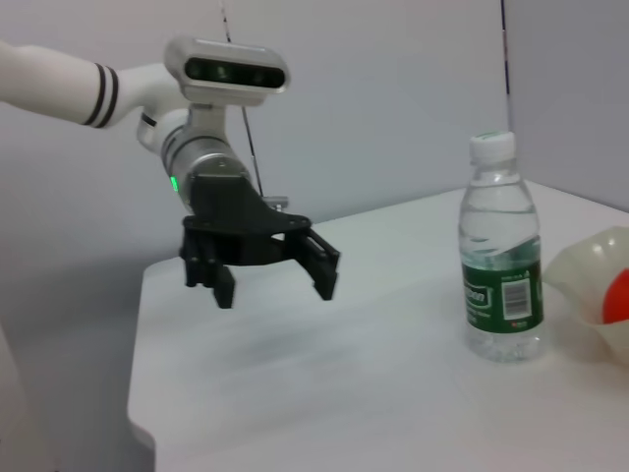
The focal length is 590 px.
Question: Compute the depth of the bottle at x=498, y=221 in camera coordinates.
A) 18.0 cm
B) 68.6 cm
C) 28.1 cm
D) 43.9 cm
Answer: D) 43.9 cm

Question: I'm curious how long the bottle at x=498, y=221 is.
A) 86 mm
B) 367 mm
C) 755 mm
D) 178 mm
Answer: D) 178 mm

